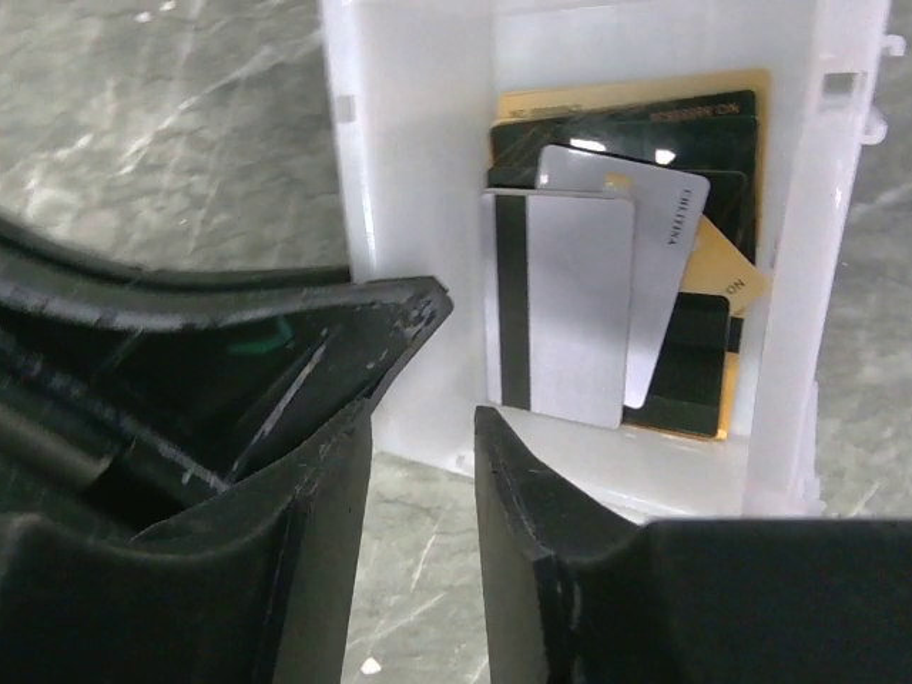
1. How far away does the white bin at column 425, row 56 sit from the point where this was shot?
181 mm
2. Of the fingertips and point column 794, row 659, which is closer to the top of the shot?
the fingertips
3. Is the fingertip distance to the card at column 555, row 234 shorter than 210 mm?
yes
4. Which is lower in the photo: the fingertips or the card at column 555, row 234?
the fingertips
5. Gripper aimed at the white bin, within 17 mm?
no
